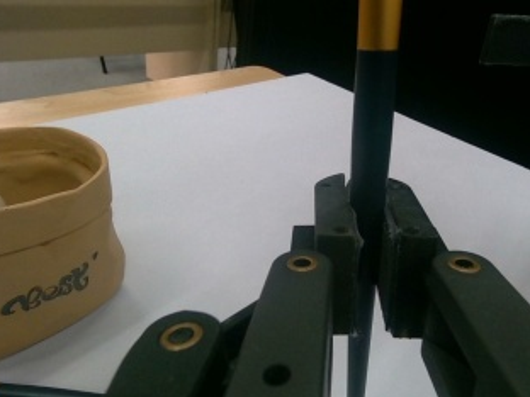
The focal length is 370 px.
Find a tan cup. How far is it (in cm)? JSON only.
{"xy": [43, 255], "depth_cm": 14.6}
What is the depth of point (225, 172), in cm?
31.7
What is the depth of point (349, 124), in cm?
45.2
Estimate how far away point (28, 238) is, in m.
0.138
